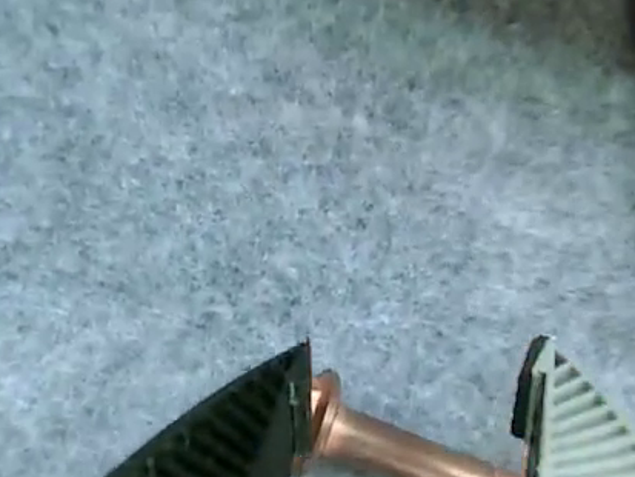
From the viewpoint of this photo, the copper bolt @ <411, 459> is thirteen centimetres away.
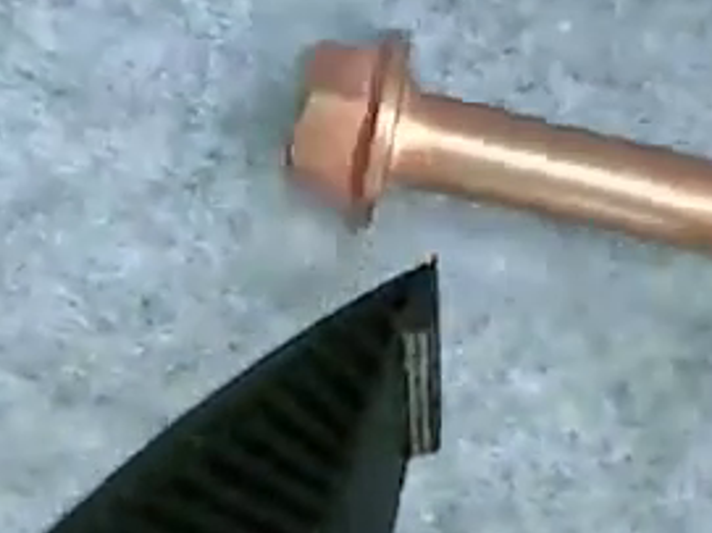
From the viewpoint of this photo, the bolt @ <637, 182> is twelve centimetres away.
